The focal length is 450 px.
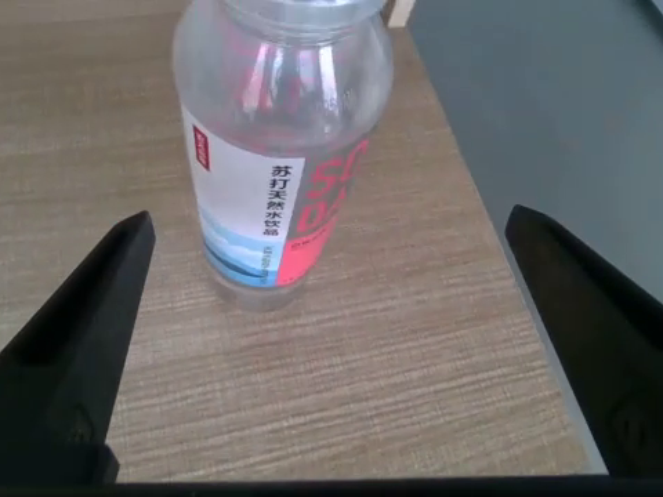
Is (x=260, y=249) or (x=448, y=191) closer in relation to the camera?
(x=260, y=249)

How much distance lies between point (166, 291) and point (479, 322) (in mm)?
166

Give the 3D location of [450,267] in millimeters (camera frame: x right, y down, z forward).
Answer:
(66, 10, 255)

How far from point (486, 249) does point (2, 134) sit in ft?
0.94

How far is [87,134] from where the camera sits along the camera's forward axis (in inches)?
9.67

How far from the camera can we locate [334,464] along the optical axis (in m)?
0.20

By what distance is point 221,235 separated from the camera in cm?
15.2

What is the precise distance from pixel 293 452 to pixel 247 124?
0.515 feet

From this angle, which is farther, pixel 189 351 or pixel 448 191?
pixel 448 191

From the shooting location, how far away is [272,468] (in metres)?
0.20

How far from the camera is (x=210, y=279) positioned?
0.739 ft

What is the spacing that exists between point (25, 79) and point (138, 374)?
19.8 cm

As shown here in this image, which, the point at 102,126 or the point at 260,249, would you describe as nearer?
the point at 260,249

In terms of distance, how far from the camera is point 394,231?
0.26 meters

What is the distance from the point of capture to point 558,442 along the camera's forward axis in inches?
9.01

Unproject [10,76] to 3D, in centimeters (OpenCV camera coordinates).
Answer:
(-19.8, -10.6, 25.3)

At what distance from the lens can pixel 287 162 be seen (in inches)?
4.36

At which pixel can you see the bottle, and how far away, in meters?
[282,138], 0.106 meters
